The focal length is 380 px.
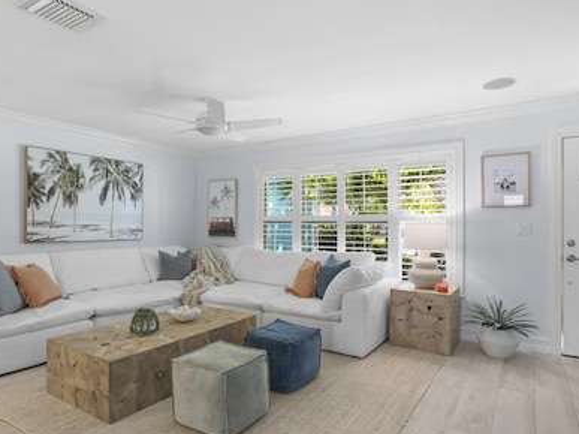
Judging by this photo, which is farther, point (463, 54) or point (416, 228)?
point (416, 228)

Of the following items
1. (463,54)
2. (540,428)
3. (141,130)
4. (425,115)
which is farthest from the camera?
(141,130)

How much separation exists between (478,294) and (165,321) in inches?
116

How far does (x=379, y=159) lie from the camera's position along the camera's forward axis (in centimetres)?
437

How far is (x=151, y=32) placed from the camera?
2.34 m

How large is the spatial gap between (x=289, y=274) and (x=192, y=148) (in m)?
2.52

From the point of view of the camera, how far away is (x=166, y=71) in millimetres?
2896

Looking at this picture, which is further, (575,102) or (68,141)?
(68,141)

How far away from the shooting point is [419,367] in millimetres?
3080

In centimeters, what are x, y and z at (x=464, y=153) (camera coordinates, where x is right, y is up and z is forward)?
(179, 64, 387)

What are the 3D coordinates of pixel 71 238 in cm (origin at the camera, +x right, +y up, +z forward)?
(-252, -26, 451)

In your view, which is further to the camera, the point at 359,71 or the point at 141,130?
the point at 141,130

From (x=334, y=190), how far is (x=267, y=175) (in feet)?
3.51

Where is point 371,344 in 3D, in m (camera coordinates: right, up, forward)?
(0.76, -1.17, 3.43)

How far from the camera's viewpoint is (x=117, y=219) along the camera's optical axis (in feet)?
16.2

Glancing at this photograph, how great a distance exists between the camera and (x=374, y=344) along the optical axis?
350 centimetres

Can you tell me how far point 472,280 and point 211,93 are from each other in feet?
10.0

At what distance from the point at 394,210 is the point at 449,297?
123cm

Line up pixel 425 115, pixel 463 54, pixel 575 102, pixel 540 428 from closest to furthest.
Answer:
pixel 540 428
pixel 463 54
pixel 575 102
pixel 425 115

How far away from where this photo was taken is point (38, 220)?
4.25m

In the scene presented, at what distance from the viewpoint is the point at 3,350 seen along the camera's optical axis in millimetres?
2946

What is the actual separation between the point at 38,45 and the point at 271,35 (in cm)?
150

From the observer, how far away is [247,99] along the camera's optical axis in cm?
348
